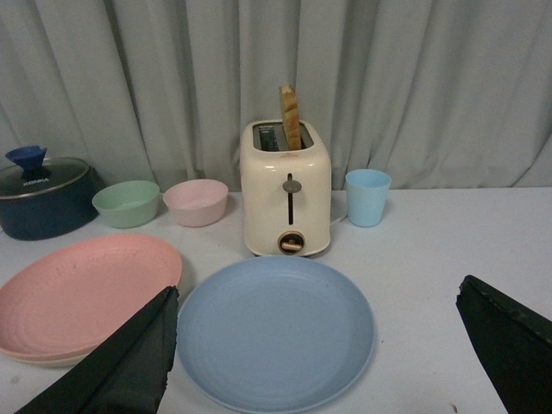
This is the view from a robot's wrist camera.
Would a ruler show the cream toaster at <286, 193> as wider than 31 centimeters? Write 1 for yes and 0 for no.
0
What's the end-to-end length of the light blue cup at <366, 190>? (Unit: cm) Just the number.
10.1
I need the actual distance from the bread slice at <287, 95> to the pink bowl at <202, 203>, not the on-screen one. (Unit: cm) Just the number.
28.2
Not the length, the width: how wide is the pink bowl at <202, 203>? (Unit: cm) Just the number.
11.3
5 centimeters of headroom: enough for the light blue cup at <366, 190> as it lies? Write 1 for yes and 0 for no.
0
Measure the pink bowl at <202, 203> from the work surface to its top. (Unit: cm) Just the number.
4.5
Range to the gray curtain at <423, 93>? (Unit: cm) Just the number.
59.6
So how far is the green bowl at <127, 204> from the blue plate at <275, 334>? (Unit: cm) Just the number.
42.9
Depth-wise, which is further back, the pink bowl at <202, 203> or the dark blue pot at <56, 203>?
pink bowl
